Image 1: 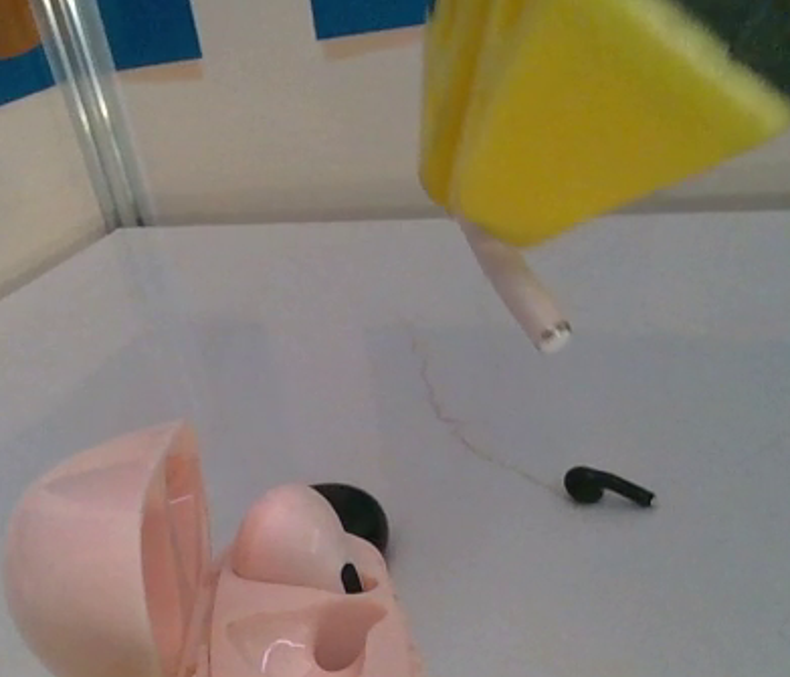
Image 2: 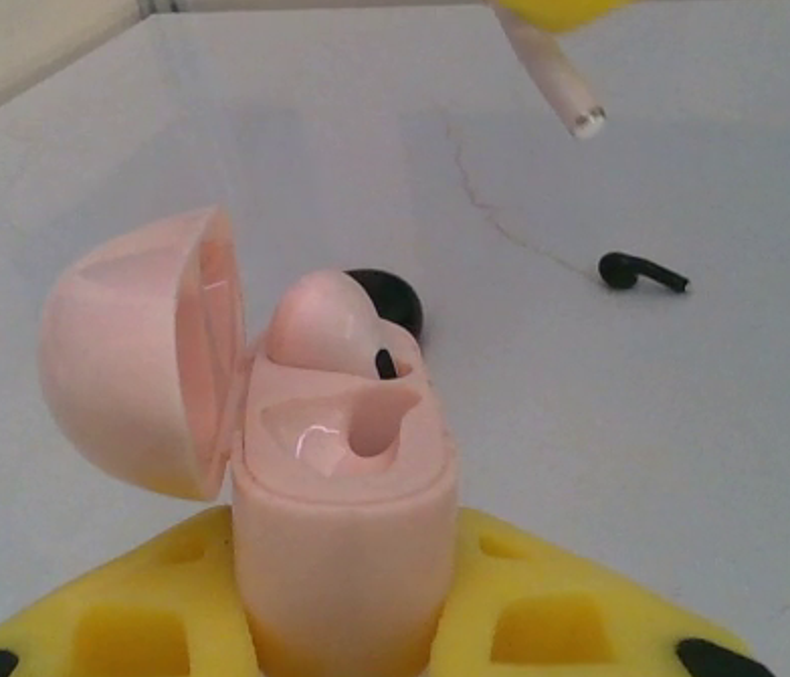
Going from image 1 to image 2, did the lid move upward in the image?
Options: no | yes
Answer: yes
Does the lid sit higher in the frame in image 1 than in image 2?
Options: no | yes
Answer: no
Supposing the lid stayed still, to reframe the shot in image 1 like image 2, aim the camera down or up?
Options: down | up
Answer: down
